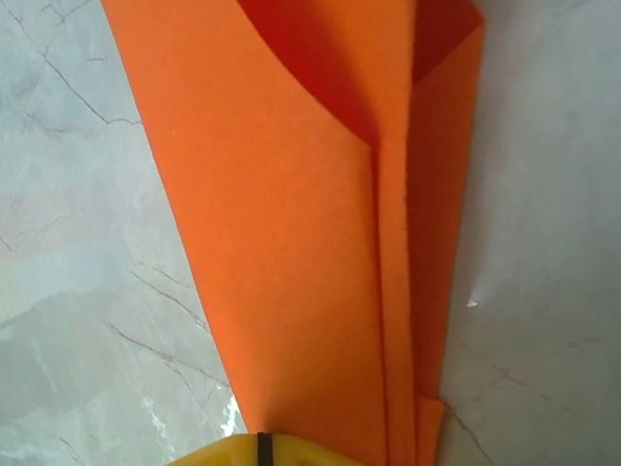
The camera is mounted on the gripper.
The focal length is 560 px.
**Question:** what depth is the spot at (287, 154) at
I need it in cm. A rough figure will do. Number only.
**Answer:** 7

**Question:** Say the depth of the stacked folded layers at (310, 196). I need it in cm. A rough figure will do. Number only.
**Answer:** 7

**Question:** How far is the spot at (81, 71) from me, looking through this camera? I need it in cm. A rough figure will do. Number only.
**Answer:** 11

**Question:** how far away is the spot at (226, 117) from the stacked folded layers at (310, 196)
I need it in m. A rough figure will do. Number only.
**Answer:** 0.02

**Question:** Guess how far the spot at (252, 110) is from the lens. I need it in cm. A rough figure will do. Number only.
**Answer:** 7

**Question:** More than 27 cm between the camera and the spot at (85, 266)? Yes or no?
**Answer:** no

